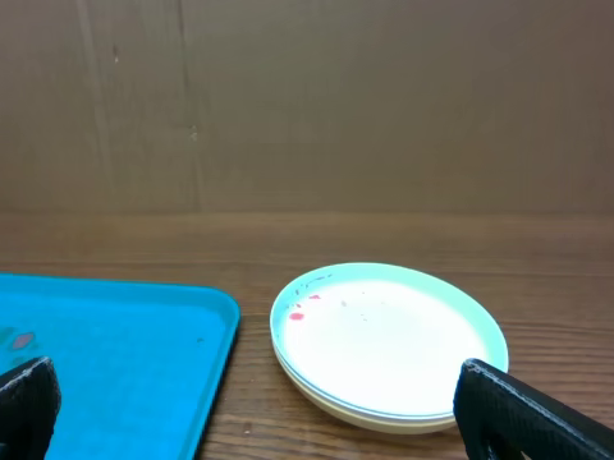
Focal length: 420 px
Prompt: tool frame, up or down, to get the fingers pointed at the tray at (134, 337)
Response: Down

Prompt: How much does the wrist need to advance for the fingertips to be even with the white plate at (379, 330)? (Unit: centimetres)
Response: 23.3cm

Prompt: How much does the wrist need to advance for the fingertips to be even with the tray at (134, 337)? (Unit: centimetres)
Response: 23.6cm

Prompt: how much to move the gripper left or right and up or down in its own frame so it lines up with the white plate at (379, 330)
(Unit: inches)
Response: 4.4in to the right, then 6.7in down

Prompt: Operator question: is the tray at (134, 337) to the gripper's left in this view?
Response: Yes

